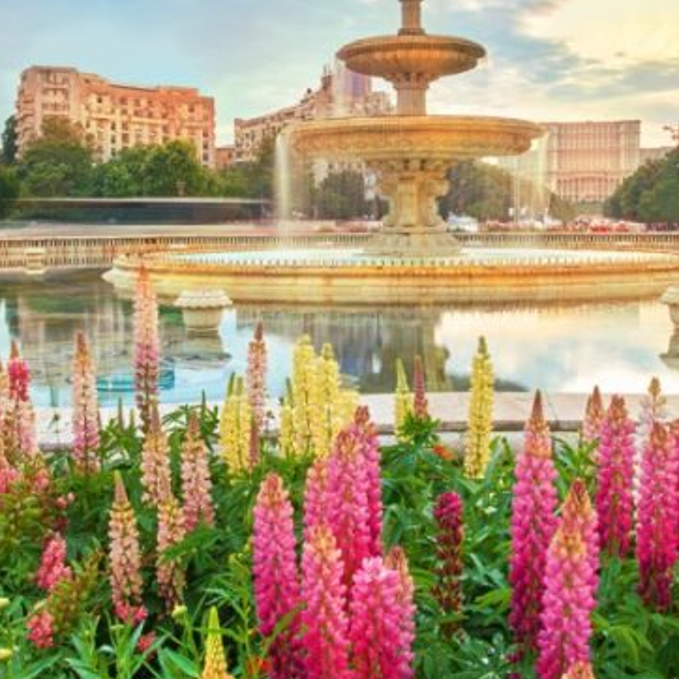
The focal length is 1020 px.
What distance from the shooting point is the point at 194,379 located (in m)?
11.6

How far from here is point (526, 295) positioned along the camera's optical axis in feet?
60.5

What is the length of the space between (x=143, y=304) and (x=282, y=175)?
30.1m

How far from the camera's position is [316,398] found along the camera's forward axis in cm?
426

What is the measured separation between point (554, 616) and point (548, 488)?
0.42m

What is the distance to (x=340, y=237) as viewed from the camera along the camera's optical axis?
1649 inches

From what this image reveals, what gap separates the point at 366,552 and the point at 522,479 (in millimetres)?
417

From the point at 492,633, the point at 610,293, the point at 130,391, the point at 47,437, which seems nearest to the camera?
the point at 492,633

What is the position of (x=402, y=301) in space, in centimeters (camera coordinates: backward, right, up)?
(-1779, 110, 67)

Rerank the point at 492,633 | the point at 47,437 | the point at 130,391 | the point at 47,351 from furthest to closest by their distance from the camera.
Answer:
the point at 47,351, the point at 130,391, the point at 47,437, the point at 492,633

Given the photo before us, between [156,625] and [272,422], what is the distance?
3.17m

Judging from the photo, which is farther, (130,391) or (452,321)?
(452,321)

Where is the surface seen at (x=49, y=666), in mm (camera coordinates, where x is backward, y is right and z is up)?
(-3106, -855, -964)

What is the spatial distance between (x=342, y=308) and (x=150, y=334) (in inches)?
489

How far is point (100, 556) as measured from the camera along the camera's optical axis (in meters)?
3.29

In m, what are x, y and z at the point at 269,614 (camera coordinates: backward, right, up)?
(-2.45, -0.16, -0.64)

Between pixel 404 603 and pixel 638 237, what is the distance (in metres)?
41.9

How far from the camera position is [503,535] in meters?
3.72

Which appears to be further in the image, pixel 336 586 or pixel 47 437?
pixel 47 437

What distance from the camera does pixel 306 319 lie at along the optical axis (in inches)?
653

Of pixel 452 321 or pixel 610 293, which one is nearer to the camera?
pixel 452 321

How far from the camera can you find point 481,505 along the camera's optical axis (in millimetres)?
4077

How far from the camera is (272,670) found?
237 centimetres
